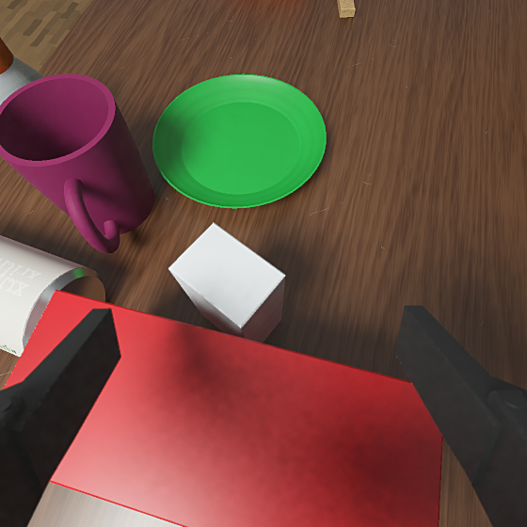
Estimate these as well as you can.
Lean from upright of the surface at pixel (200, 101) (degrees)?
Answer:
61 deg
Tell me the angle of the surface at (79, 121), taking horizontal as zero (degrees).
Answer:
88 deg
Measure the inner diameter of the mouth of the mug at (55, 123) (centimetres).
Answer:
7 cm
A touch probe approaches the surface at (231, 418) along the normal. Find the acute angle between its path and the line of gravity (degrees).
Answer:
0 deg
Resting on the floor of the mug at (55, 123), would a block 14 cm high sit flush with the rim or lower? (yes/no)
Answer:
no
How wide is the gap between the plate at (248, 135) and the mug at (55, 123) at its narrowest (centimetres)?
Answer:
1 cm
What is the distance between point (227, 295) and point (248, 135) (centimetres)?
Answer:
21 cm
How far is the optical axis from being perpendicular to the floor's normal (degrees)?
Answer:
67 deg
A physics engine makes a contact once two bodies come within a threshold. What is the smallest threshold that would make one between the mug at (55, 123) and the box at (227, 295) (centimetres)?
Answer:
7 cm
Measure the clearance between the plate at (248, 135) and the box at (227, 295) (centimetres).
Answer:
6 cm
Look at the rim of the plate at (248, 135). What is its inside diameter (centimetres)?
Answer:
15 cm
